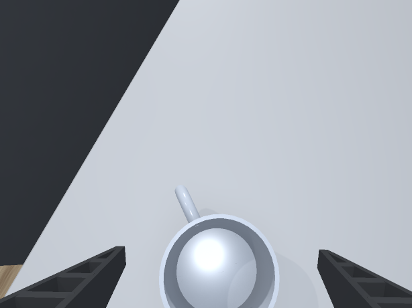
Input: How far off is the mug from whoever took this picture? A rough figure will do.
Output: 10 inches.
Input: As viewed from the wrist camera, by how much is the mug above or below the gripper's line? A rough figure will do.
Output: Down by 3 inches.
